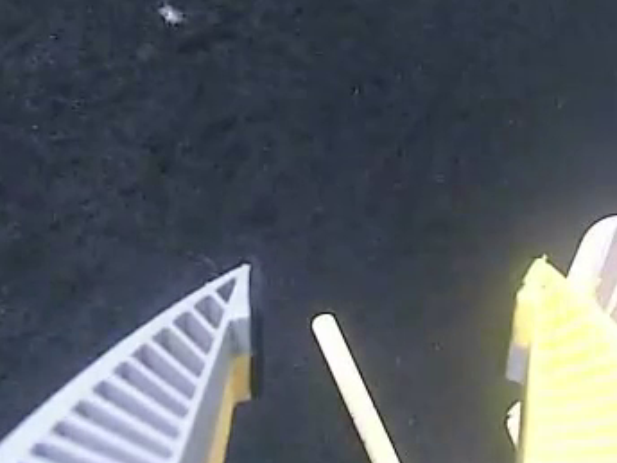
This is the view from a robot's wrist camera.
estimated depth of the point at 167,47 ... 0.225 metres
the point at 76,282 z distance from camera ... 0.189 metres
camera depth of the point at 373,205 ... 0.218 metres
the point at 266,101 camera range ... 0.225 metres
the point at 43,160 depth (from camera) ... 0.201 metres
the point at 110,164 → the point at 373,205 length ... 0.069 metres
